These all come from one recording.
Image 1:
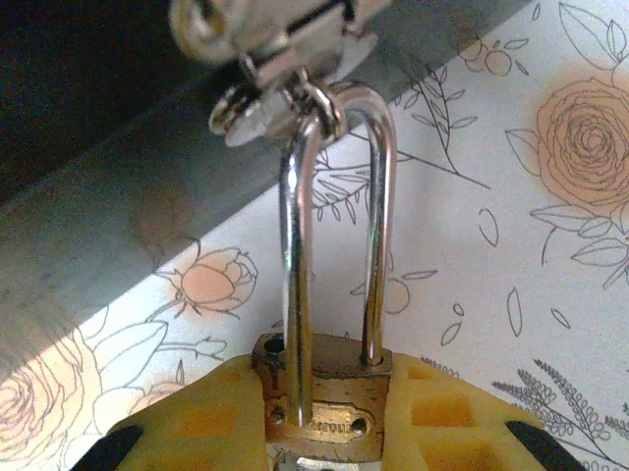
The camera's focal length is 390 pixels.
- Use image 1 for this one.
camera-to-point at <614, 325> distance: 10.9cm
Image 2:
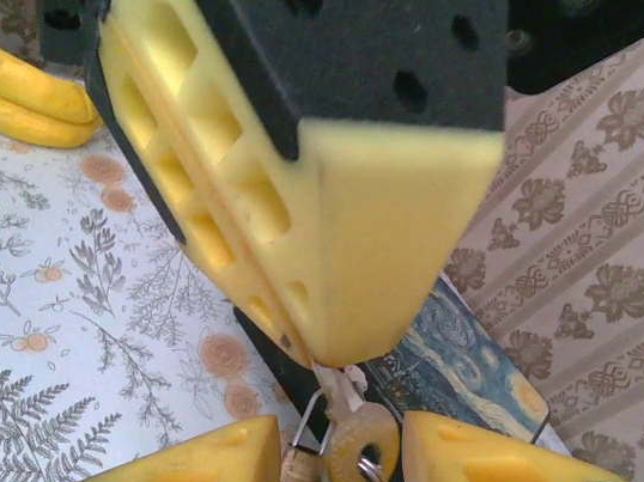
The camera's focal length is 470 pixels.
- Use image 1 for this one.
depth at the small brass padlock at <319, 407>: 7.7cm
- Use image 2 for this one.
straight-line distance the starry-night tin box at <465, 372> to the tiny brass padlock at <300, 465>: 15.3cm
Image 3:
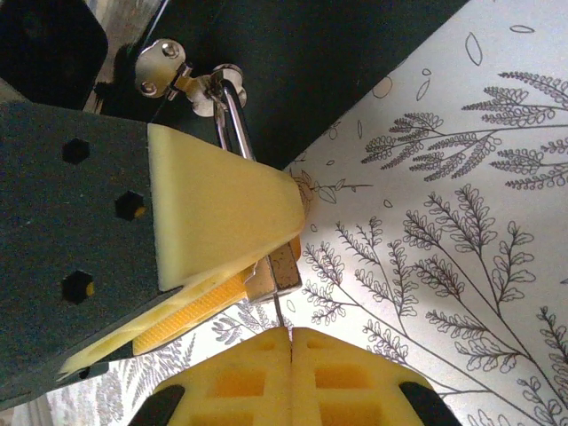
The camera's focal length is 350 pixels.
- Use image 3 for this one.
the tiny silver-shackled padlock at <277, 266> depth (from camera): 9.9cm
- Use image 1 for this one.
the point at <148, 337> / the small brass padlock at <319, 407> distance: 4.8cm
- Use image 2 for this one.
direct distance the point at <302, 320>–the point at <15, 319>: 31.6cm
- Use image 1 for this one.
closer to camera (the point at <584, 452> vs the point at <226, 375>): the point at <226, 375>
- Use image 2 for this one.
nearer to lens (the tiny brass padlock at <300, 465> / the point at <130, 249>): the tiny brass padlock at <300, 465>
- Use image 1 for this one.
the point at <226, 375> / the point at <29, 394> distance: 5.2cm
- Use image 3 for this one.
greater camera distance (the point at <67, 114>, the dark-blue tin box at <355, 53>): the dark-blue tin box at <355, 53>
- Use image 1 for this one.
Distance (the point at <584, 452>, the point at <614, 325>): 3.6cm
